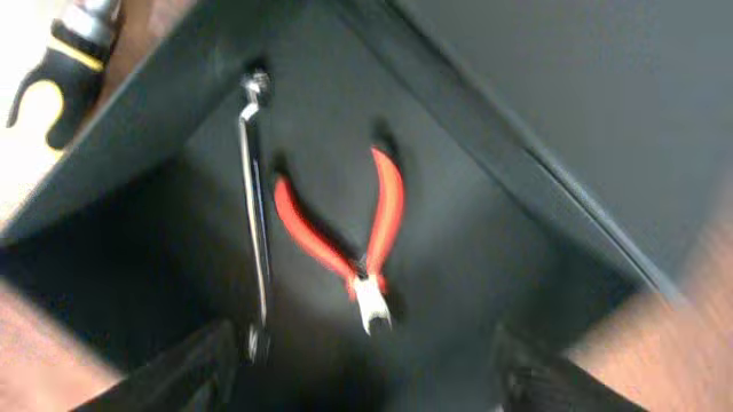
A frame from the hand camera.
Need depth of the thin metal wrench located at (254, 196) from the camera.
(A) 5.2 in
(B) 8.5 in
B
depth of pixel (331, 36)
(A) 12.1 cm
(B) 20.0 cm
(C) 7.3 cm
B
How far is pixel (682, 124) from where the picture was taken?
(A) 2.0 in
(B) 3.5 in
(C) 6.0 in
C
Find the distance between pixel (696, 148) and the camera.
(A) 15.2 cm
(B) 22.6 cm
A
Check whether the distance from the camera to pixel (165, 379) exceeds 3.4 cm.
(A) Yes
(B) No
A
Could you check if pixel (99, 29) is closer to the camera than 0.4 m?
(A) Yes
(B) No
A
